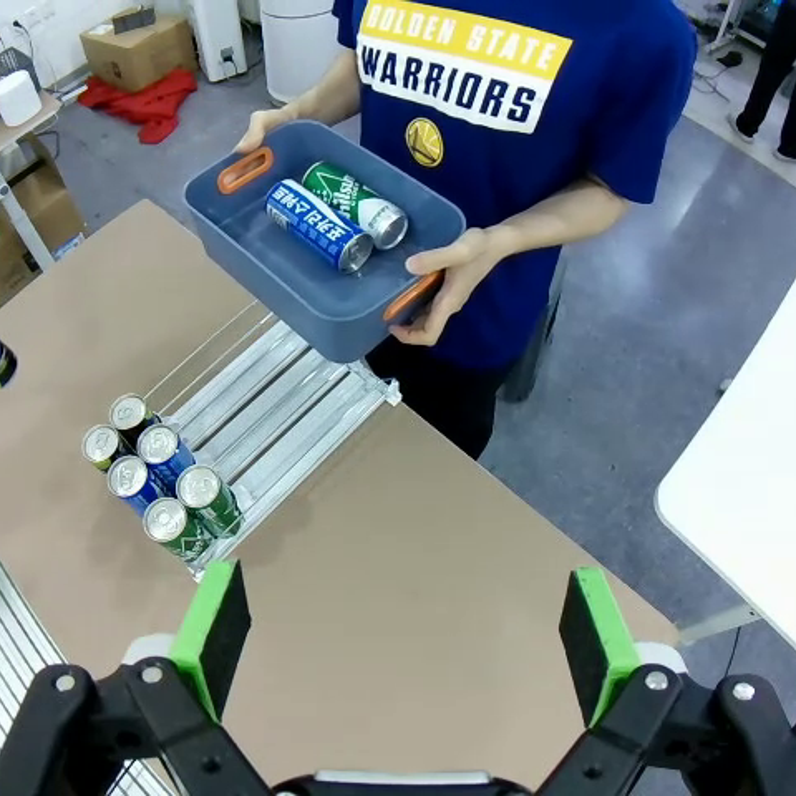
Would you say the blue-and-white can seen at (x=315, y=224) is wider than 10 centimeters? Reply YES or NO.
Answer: NO
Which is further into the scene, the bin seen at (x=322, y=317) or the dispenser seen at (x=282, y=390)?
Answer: the dispenser
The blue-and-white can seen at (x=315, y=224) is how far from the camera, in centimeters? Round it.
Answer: ~62 centimeters
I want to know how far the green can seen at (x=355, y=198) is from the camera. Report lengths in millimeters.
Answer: ~640 millimeters
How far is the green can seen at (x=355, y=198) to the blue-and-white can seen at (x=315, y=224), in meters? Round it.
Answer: ~0.06 meters
